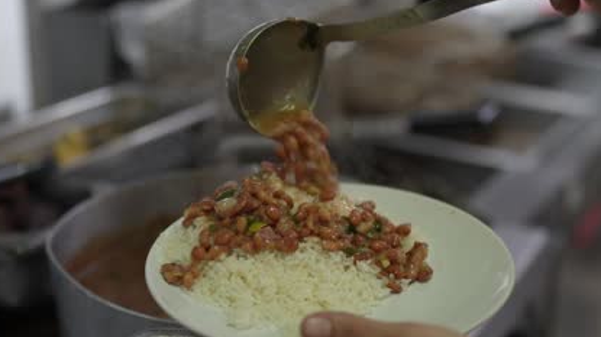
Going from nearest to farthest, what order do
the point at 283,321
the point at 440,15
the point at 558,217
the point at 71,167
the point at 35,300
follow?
1. the point at 283,321
2. the point at 440,15
3. the point at 35,300
4. the point at 71,167
5. the point at 558,217

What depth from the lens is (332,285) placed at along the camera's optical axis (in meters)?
0.81

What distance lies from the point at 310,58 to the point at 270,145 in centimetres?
19

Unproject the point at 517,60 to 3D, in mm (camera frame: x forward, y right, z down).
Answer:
(2317, 506, -253)

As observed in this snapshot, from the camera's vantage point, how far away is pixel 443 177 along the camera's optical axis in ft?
5.92

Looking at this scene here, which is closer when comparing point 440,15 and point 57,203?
point 440,15

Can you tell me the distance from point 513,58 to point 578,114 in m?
0.20

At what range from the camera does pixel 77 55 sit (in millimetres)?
1962

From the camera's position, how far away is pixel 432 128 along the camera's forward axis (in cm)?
196

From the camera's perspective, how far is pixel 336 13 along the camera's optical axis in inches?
73.3

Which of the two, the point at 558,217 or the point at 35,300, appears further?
the point at 558,217

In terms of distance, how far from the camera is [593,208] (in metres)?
2.14

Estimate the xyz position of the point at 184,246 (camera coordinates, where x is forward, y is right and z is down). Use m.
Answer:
(0.84, -0.10, 0.07)

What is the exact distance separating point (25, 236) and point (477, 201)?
2.71 feet

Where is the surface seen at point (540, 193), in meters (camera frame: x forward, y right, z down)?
(1.79, 0.43, 0.04)

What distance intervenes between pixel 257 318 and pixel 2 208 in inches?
25.2

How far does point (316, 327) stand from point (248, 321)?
0.08 metres

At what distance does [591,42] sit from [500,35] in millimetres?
561

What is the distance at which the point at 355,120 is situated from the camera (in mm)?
1914

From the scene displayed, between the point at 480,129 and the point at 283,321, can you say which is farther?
the point at 480,129

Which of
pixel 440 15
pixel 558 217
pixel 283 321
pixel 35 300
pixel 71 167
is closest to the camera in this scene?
pixel 283 321

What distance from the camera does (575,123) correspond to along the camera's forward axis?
2.11 meters

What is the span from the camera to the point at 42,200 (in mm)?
1346
